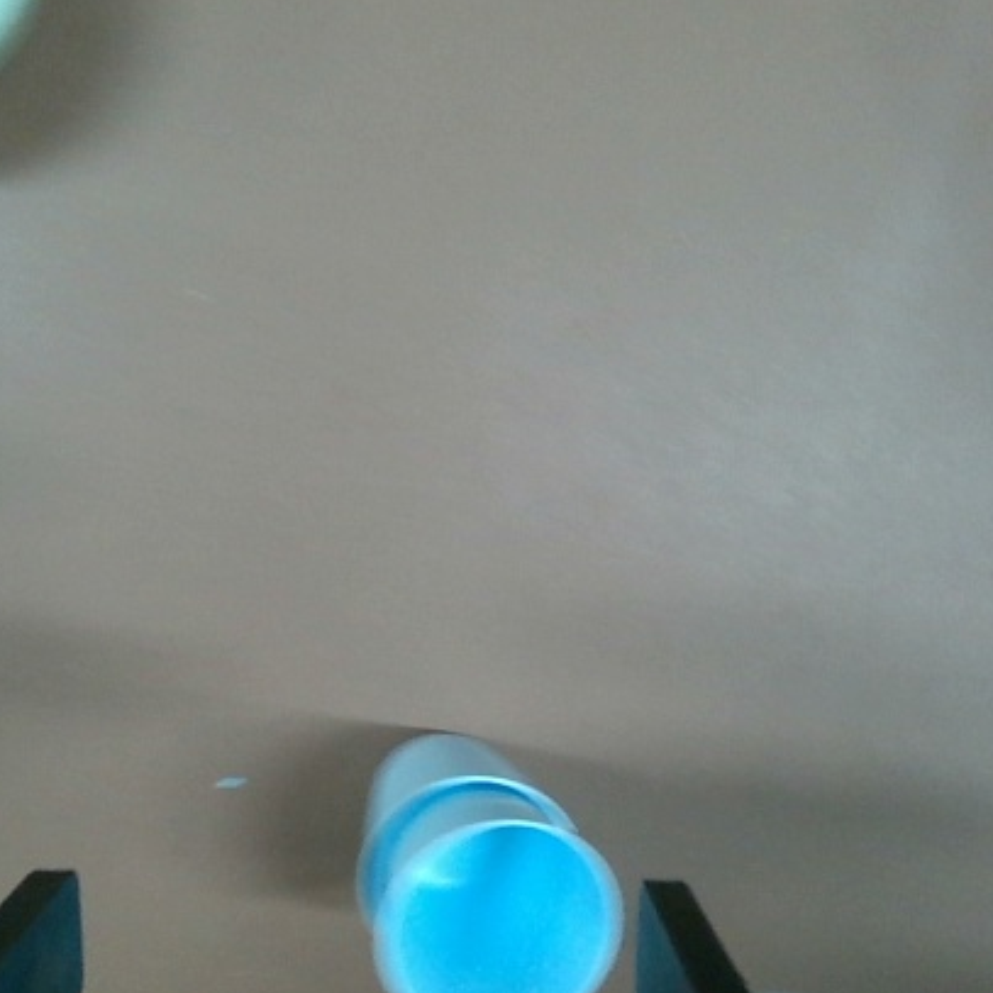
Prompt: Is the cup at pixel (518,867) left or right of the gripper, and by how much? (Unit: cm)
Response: right: 4.9

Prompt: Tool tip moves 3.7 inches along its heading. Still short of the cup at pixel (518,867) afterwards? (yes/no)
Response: yes

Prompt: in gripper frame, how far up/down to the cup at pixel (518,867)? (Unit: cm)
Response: down: 7.3

